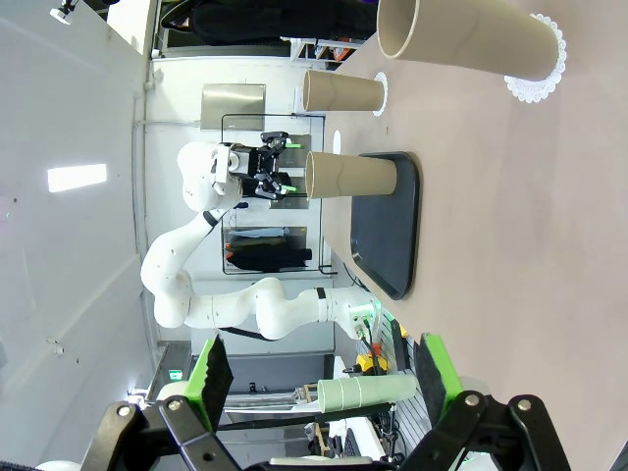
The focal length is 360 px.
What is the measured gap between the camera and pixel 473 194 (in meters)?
0.41

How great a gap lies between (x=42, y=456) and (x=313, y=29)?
3304mm

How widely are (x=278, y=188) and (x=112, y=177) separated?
120.96 inches

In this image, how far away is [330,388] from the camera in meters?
0.83

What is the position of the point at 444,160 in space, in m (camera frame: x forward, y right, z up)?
(0.470, 0.184, 0.121)

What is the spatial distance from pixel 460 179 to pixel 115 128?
3.57 metres

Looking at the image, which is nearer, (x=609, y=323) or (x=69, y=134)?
(x=609, y=323)

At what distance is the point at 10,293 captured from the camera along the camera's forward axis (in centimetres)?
145.7

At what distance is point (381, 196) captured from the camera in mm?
713

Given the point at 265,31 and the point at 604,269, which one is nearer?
the point at 604,269

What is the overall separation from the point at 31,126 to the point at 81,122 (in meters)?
0.76

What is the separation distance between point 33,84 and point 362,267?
2.25 m

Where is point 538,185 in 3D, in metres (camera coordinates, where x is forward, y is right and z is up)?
(0.295, 0.217, 0.059)

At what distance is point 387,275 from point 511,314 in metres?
0.36

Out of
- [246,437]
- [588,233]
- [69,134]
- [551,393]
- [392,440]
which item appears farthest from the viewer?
[246,437]

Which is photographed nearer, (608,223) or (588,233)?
(608,223)

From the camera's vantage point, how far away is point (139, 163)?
3774 millimetres

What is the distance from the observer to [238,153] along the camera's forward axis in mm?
750

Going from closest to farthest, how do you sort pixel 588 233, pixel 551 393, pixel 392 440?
1. pixel 588 233
2. pixel 551 393
3. pixel 392 440

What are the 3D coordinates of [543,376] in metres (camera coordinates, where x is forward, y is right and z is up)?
(0.282, 0.224, -0.128)

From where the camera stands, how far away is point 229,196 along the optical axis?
80.7 cm

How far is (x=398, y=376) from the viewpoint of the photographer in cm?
88.3

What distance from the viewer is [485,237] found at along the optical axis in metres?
0.39
